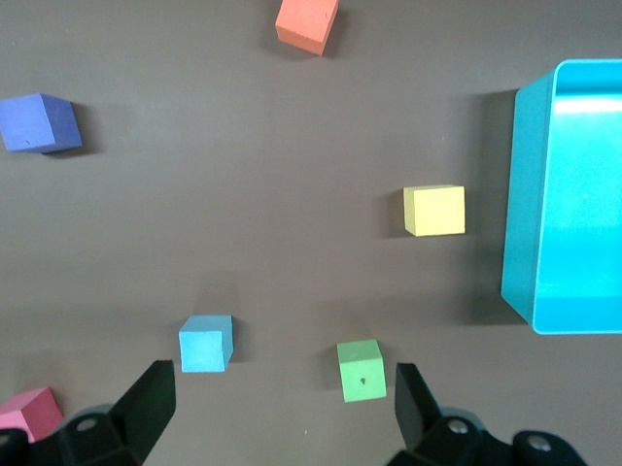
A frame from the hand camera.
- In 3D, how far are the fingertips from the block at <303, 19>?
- Looks like 16.6 inches.
